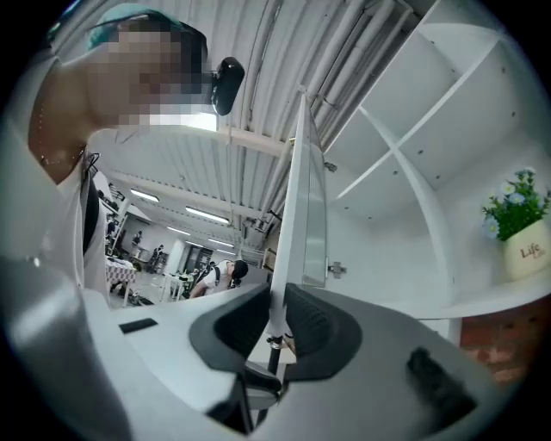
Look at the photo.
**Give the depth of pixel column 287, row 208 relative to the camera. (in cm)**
approx. 13.5 centimetres

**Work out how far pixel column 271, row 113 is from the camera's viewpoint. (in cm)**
approx. 129.0 centimetres

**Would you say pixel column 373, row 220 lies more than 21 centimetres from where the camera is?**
yes

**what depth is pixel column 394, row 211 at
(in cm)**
approx. 37.8 centimetres

